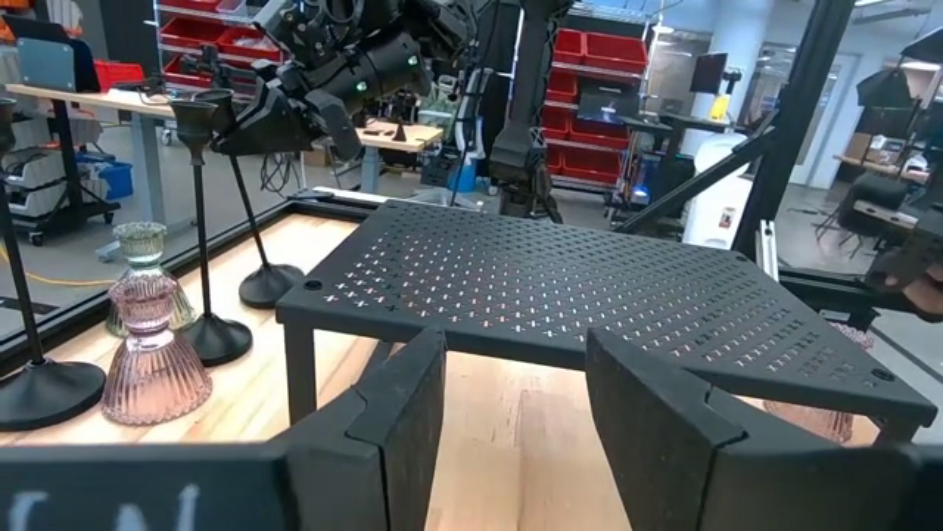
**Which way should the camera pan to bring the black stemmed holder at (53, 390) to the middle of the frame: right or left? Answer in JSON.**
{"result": "left"}

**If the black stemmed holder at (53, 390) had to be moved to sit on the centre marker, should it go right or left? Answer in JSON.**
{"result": "right"}

